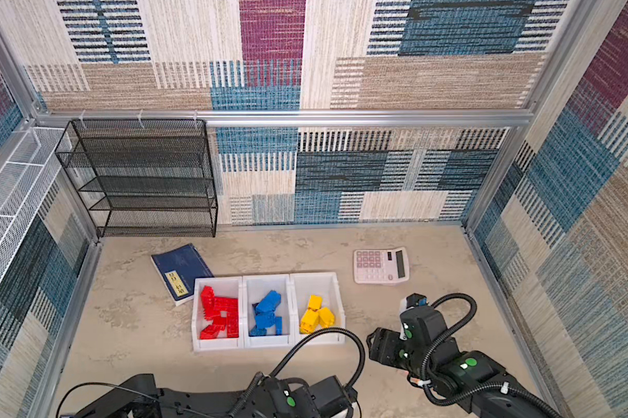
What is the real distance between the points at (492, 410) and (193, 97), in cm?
86.5
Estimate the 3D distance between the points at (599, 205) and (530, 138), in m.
0.286
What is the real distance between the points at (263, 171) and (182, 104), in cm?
28.4
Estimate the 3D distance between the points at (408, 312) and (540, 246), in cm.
52.7
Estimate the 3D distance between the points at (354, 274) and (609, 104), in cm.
63.4
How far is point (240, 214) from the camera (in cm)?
122.7
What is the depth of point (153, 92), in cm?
92.1
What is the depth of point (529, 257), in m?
1.003
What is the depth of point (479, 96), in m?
0.946
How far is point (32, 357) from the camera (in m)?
0.939
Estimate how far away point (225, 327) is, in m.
0.985
